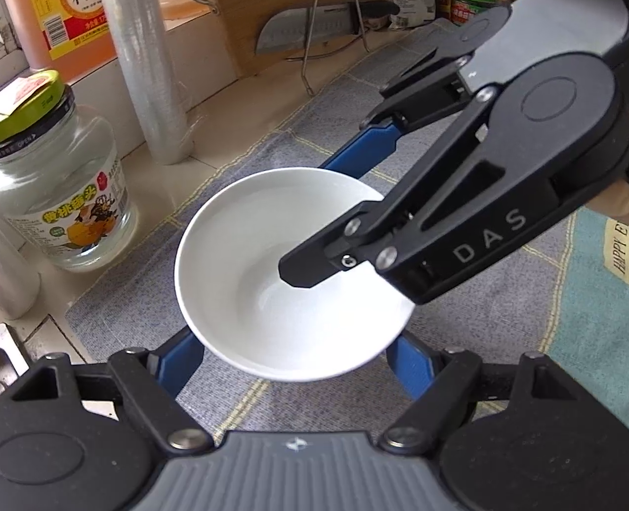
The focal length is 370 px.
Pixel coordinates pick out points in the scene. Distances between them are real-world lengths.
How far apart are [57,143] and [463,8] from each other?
28.14 inches

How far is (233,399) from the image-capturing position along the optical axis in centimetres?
20.8

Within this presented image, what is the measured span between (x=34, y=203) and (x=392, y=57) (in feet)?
1.602

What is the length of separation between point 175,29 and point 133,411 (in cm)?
39.6

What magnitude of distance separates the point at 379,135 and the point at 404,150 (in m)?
0.187

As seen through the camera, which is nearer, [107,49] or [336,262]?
[336,262]

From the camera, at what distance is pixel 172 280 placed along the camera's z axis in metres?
0.260

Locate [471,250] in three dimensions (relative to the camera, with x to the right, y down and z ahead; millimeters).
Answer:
(39, -1, 86)

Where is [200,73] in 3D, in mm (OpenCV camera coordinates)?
(-134, -216, 388)

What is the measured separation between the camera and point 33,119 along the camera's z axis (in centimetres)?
17.2

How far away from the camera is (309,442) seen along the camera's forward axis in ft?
0.196

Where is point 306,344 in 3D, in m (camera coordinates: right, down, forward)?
(-0.003, 0.039, 0.158)

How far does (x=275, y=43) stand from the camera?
1.130 ft

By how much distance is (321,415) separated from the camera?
0.203 meters

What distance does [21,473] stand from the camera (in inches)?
1.52

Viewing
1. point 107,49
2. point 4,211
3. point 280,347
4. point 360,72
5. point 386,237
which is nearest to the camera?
point 386,237

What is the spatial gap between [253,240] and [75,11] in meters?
0.284

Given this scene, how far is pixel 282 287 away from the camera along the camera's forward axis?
18.6 cm

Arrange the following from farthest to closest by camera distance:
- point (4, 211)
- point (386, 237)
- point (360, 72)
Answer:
point (360, 72), point (4, 211), point (386, 237)

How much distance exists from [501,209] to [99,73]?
1.174 ft

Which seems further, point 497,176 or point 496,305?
point 496,305

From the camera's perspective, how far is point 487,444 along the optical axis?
55 millimetres

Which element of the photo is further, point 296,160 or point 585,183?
point 296,160
